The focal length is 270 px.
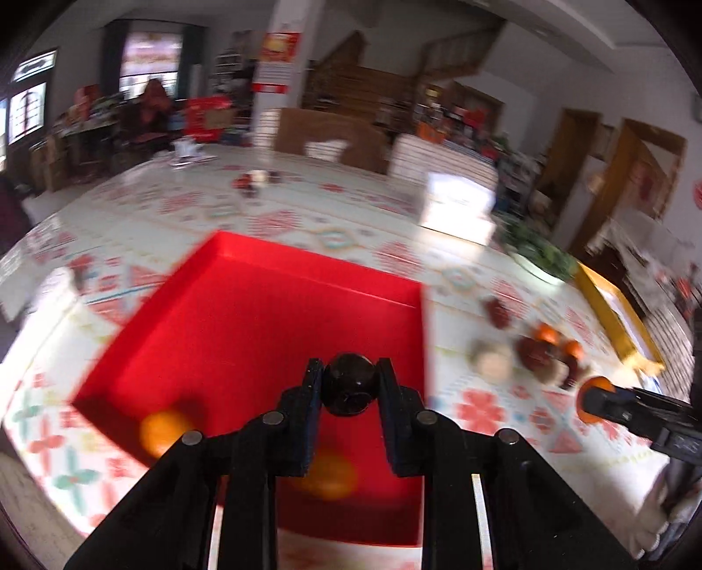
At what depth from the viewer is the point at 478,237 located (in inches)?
18.38

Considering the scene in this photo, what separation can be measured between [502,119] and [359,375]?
5296 millimetres

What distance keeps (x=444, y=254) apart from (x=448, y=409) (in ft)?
0.888

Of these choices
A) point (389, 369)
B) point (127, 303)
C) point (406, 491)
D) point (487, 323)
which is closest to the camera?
point (389, 369)

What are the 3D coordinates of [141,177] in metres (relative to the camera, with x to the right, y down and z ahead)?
(-0.476, -0.271, 0.436)

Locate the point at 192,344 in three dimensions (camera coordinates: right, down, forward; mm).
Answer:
(-129, 40, 192)

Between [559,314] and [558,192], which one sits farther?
[558,192]

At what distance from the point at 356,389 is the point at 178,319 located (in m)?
0.186

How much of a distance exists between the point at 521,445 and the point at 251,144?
9.110 ft

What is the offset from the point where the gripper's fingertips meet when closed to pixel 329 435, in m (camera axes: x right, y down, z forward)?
(-0.014, 0.061, 0.036)

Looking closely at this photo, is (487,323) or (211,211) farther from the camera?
(211,211)

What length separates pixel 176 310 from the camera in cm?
21.2

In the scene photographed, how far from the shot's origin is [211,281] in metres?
0.249

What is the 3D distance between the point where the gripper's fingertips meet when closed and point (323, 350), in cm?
9.4

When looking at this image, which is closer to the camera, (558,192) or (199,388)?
(199,388)

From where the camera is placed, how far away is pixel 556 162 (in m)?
2.585

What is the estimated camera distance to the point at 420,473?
0.066 meters

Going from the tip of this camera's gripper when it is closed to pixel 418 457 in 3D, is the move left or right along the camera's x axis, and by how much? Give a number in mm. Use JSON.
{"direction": "right", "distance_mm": 21}

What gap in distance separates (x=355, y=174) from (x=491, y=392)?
59.5cm

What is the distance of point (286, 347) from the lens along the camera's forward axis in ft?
0.704

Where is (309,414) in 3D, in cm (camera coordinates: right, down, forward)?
(-1.4, 4.1, 8.6)

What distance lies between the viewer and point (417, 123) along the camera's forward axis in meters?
2.287

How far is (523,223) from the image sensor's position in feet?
1.612

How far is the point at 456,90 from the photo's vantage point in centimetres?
320.0

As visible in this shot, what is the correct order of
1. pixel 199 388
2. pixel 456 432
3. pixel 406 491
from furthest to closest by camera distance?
pixel 199 388 → pixel 406 491 → pixel 456 432

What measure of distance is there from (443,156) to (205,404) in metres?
0.999

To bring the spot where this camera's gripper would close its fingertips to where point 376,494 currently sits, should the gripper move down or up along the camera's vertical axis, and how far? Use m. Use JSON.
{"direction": "down", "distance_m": 0.094}
